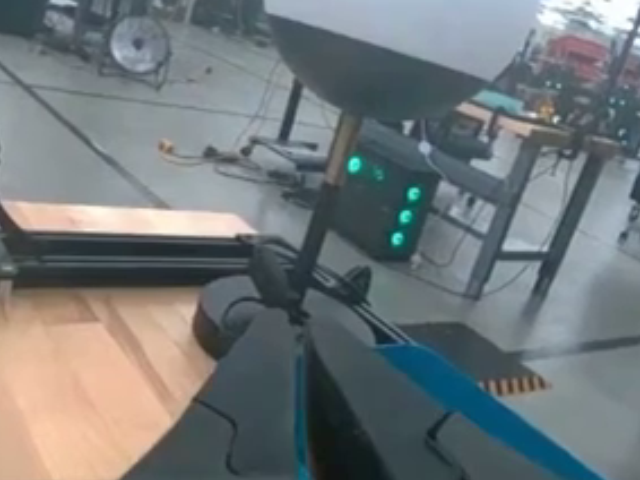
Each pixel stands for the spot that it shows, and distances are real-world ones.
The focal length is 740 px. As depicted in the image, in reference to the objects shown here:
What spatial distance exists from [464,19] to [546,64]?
13.409 feet

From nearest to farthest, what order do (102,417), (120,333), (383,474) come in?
(383,474)
(102,417)
(120,333)

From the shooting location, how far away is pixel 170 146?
14.136 feet

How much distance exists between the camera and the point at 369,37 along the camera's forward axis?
48.9 cm

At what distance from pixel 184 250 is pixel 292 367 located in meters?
0.64

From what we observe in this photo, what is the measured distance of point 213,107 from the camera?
5.25 meters

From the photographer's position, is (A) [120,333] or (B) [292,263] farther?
(B) [292,263]

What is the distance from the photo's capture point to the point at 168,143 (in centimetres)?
434.4

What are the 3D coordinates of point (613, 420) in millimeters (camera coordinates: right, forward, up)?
(1088, 2862, -673)

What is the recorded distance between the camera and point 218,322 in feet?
1.86

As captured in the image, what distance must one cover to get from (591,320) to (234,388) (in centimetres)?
401.3

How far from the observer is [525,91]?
4.05 metres

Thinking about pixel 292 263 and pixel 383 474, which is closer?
pixel 383 474

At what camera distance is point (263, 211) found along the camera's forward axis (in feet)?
12.46

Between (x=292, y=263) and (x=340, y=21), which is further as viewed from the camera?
(x=292, y=263)

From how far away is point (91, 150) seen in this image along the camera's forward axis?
12.609 ft

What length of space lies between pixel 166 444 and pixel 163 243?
65.5cm

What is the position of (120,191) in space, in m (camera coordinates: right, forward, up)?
(-0.946, 3.385, 0.230)

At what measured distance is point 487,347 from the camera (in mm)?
3150

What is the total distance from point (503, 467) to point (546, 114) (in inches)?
159.63

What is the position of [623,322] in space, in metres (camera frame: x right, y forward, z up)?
(1.552, 3.964, -0.427)

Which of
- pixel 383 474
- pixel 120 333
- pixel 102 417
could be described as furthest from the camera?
pixel 120 333

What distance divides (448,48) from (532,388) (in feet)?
8.55
